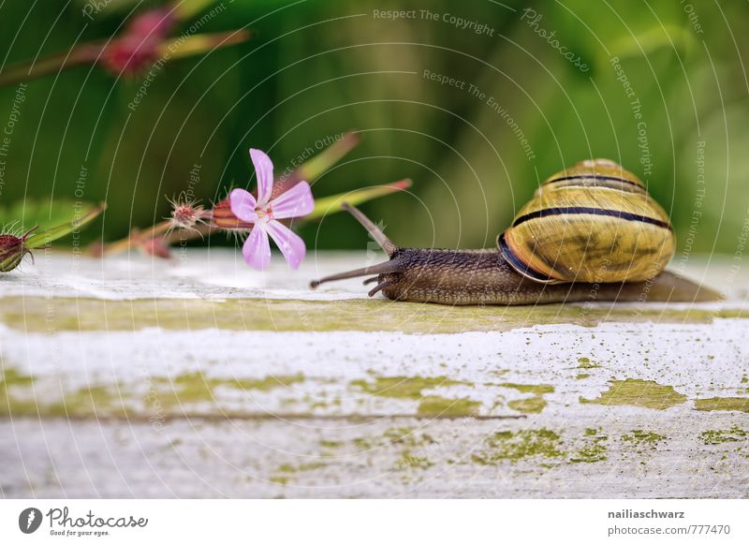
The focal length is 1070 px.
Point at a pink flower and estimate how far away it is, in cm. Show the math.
Pixel: (271, 215)
Edge pixels: (263, 153), (267, 266)
Size in pixels = √((267 - 263)² + (266 - 153)²) = 113 px
Actual size ≈ 1.4 cm
Depth = focal length × actual size / size in pixels = 1070 × 1.4 / 113 = 13.3 cm
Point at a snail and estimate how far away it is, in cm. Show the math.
Pixel: (550, 249)
Edge pixels: (311, 286), (673, 235)
Size in pixels = √((673 - 311)² + (286 - 235)²) = 366 px
Actual size ≈ 4.6 cm
Depth = focal length × actual size / size in pixels = 1070 × 4.6 / 366 = 13.4 cm
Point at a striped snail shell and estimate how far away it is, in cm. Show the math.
Pixel: (589, 228)
Edge pixels: (499, 236), (669, 223)
Size in pixels = √((669 - 499)² + (236 - 223)²) = 170 px
Actual size ≈ 2.1 cm
Depth = focal length × actual size / size in pixels = 1070 × 2.1 / 170 = 13.2 cm
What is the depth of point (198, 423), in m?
0.108
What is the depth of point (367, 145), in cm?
17.3
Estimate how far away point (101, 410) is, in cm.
10.6
